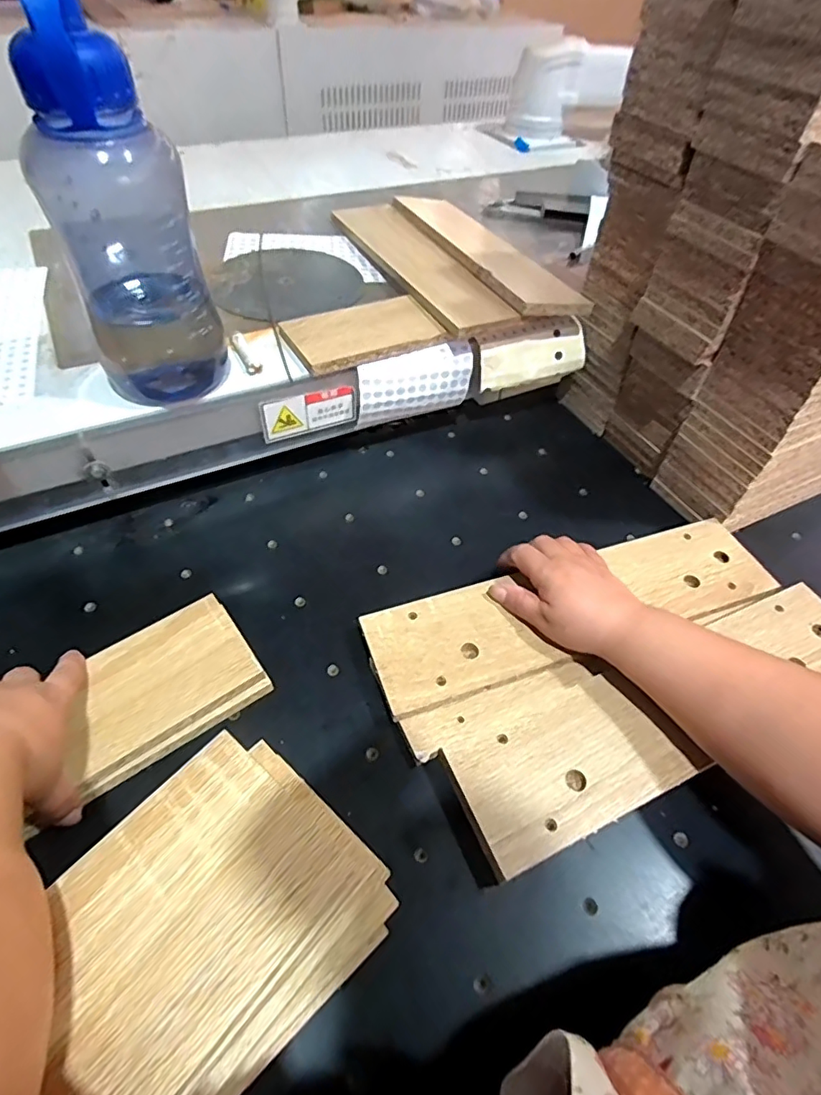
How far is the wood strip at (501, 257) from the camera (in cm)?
66.9
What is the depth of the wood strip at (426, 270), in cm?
64.5
